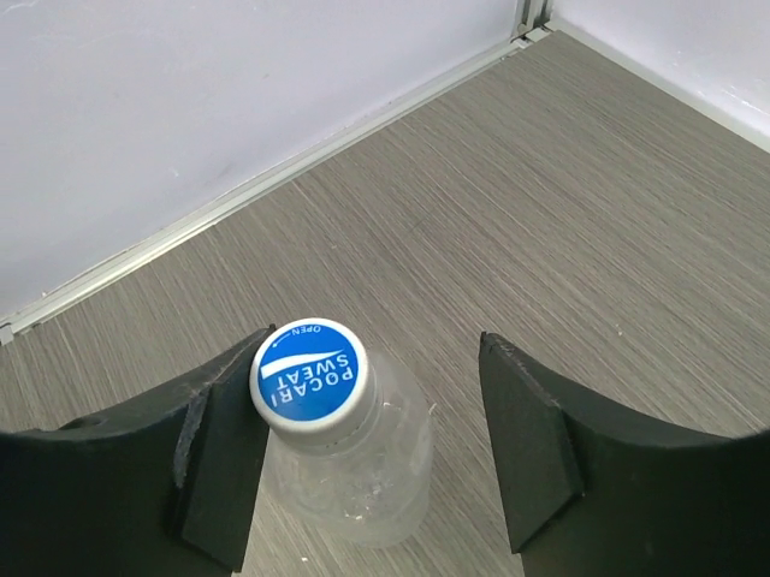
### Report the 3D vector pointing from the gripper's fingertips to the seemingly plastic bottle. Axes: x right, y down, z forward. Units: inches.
-0.3, 1.1, -0.8

